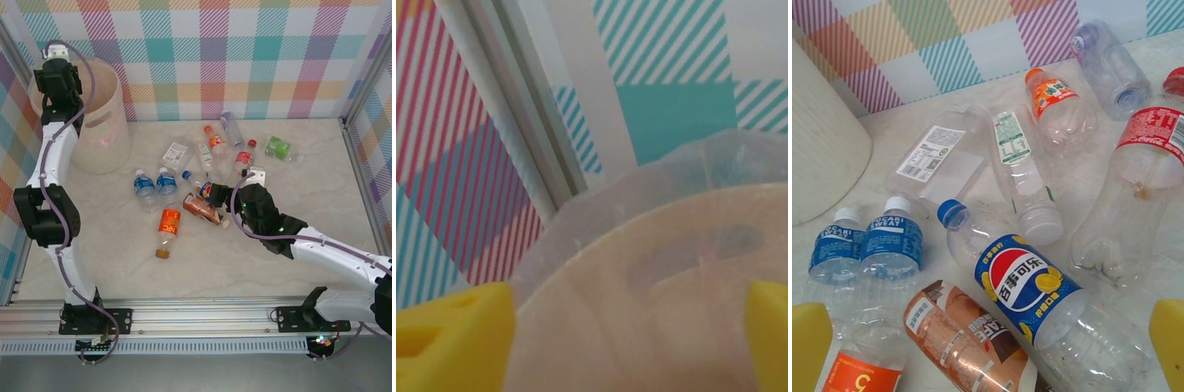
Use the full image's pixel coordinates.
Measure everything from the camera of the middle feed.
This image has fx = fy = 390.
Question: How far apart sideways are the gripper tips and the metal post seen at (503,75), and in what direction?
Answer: 0.091 meters to the left

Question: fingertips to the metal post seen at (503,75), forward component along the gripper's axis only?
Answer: 0.215 meters

